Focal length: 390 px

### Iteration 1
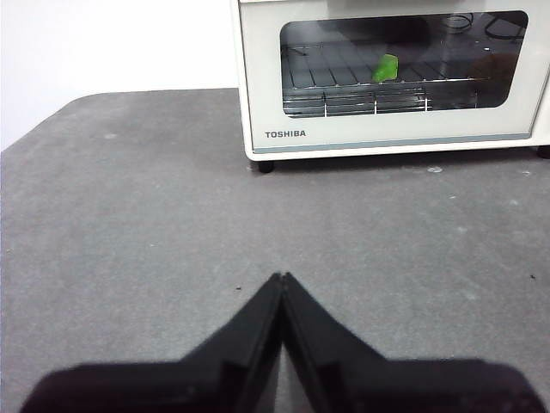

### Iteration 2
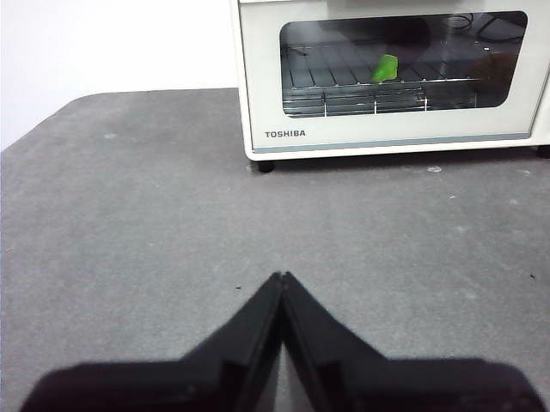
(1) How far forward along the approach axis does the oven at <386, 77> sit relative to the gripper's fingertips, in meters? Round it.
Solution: 0.29 m.
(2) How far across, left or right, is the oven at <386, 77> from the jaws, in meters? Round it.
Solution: 0.10 m right.
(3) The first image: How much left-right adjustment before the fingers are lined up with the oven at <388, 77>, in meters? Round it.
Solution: 0.10 m right.
